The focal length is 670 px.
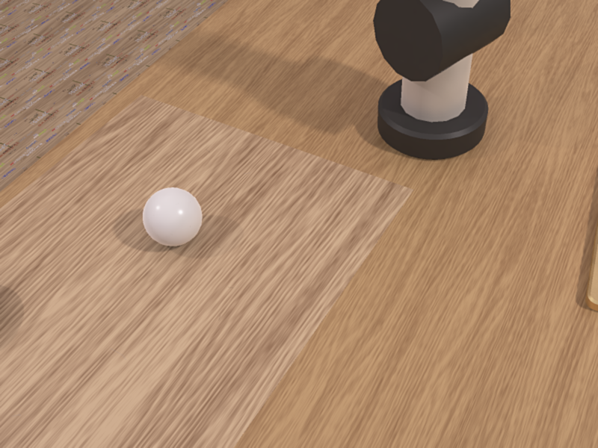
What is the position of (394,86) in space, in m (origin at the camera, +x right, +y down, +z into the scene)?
(0.109, -0.157, 0.770)

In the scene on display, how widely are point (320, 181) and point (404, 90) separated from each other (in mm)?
133

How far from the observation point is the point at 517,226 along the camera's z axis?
65.7 cm

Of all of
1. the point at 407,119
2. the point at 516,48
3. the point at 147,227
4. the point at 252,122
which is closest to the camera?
the point at 147,227

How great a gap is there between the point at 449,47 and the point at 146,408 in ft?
1.373

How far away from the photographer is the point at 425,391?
1.768 feet

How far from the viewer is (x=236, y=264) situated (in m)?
0.643

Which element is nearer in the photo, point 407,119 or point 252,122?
point 407,119

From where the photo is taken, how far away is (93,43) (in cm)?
255.4

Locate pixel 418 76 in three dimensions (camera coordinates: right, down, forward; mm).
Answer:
(119, -146, 666)

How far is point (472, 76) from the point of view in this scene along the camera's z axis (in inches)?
32.89

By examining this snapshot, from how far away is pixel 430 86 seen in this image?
0.691 metres

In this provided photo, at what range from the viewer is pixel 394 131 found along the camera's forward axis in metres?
0.726

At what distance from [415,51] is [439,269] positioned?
21.2 centimetres

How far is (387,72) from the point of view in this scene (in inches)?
33.54

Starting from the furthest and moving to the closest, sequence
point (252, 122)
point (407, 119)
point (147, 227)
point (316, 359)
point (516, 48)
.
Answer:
point (516, 48)
point (252, 122)
point (407, 119)
point (147, 227)
point (316, 359)

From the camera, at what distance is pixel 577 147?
73.2cm

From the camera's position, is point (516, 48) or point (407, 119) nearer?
point (407, 119)

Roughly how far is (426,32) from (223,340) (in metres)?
0.338

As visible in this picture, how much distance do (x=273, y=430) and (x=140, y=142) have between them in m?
0.398

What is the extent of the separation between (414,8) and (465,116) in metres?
0.150

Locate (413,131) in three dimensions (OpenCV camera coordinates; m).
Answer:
(0.121, -0.098, 0.713)

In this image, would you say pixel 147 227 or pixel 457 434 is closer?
pixel 457 434
